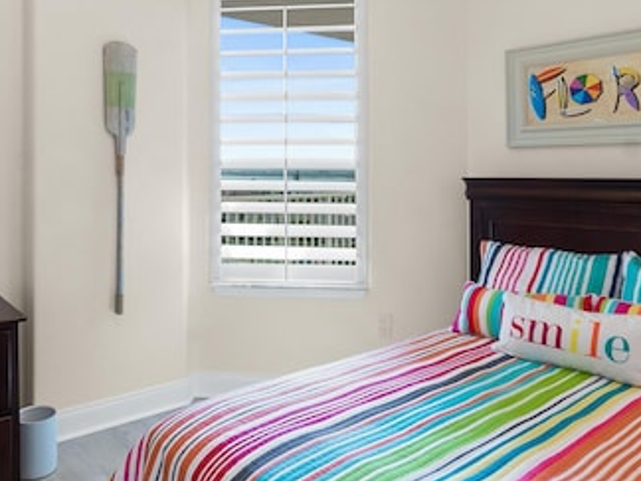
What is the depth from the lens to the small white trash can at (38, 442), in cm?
265.6
